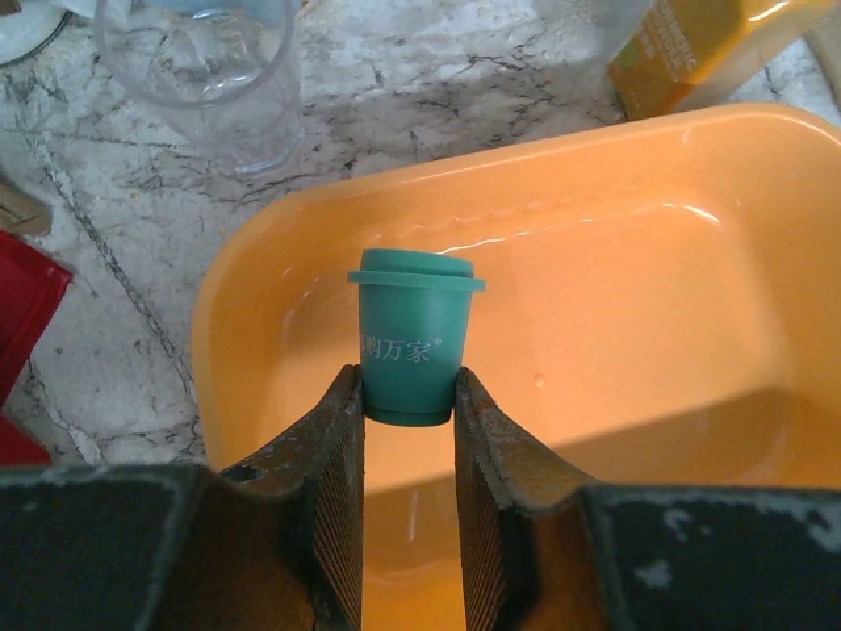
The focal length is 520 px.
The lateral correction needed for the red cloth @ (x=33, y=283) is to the left.
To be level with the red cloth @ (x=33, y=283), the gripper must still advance 2.7 inches.
